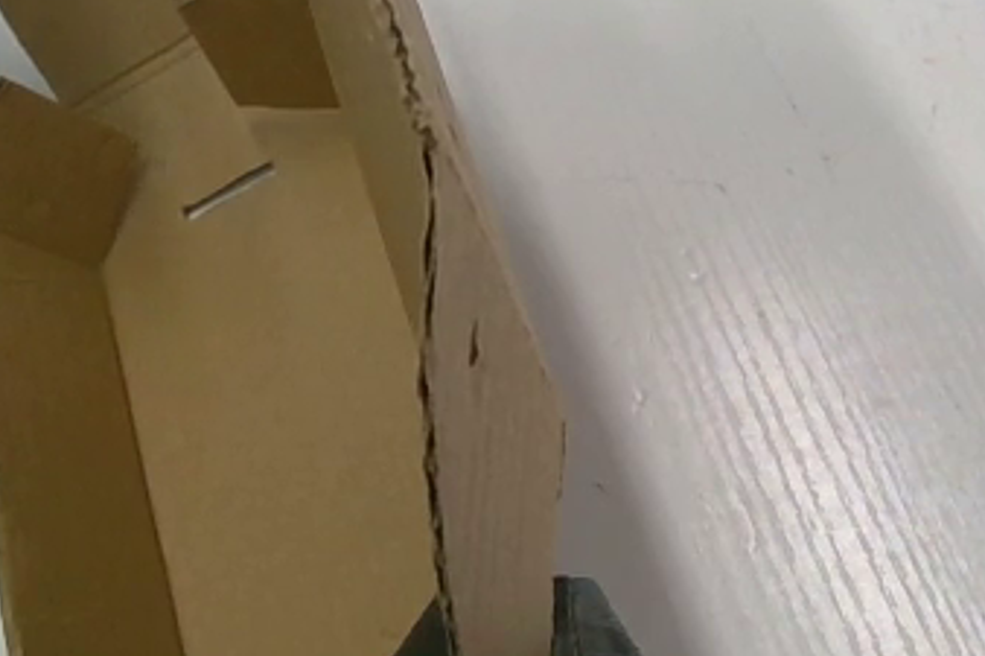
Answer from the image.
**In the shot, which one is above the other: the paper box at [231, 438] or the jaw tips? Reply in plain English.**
In the shot, the paper box at [231, 438] is above the jaw tips.

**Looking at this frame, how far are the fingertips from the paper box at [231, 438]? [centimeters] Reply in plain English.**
The paper box at [231, 438] is located 17.0 cm from the end effector's fingertips.

